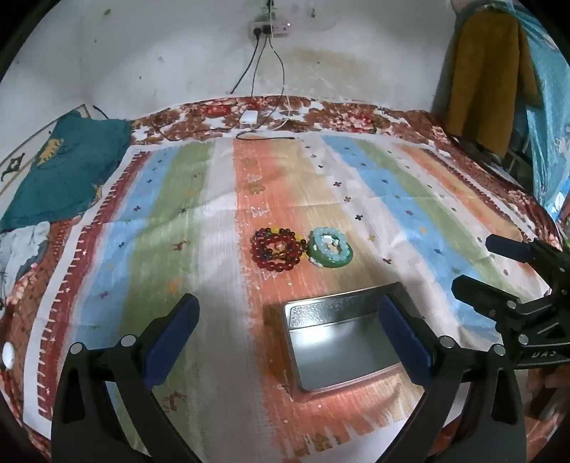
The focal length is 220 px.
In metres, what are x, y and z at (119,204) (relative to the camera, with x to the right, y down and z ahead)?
(-0.405, -0.073, 0.404)

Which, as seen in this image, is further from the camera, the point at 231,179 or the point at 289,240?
the point at 231,179

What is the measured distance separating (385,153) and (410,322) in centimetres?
77.0

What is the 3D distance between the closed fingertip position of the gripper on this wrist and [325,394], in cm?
12.7

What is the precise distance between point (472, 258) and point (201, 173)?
26.26 inches

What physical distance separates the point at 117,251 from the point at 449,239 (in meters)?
0.673

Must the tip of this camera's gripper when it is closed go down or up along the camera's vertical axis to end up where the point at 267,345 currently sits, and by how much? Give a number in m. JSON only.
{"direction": "down", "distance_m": 0.093}

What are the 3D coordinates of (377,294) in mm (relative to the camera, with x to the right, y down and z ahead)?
(102, 67, 230)

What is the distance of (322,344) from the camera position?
9.19 inches

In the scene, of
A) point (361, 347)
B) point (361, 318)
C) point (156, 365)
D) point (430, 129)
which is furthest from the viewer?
point (430, 129)

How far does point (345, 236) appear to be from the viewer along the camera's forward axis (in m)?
0.364

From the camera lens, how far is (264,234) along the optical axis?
36.5 centimetres

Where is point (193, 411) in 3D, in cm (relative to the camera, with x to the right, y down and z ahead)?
(-9.8, 18.2, 15.5)

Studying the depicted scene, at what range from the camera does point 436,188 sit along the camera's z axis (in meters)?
0.559

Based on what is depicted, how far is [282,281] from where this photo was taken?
0.986 ft

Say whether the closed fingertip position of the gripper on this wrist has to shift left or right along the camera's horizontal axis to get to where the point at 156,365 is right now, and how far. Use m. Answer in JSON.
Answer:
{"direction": "left", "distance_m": 0.049}

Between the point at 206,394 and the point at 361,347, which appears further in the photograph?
the point at 361,347

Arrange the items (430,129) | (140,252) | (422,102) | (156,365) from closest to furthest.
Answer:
(156,365), (140,252), (430,129), (422,102)

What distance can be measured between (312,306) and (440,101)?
1.629 metres

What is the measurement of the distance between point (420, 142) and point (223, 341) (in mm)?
1162

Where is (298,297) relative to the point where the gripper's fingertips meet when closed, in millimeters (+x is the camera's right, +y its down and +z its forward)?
(12, 48, 152)

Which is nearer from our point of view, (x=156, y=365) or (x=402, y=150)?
(x=156, y=365)

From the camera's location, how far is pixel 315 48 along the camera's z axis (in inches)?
30.45

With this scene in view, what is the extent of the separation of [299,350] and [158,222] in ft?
1.091

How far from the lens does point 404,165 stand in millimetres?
652

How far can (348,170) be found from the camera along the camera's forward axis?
54.9 centimetres

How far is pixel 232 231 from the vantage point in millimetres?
367
